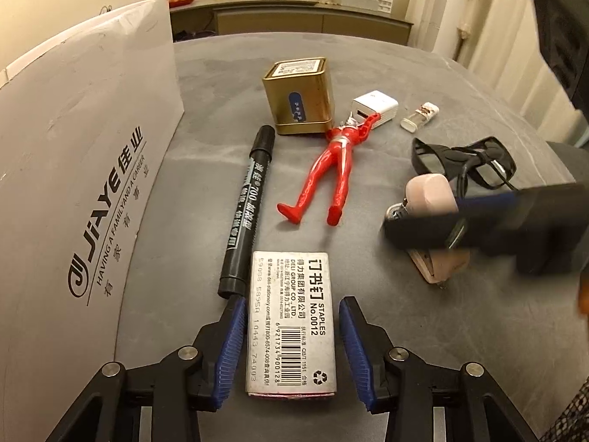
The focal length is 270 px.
Which object has the greater depth, the tin located at [299, 95] or the marker located at [246, 207]? Return JSON.
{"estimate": "tin"}
Judging by the image, how wide do you think the staple box located at [292, 323] is? (in cm) Roughly is fine. Return JSON.
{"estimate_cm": 4}
Let me know the depth of the staple box located at [292, 323]. (in cm) Roughly is fine. Return JSON.
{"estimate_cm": 11}
what is distance of the worktop located at [378, 61] to the camera
(in cm) Roughly is fine. Return JSON.
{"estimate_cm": 36}
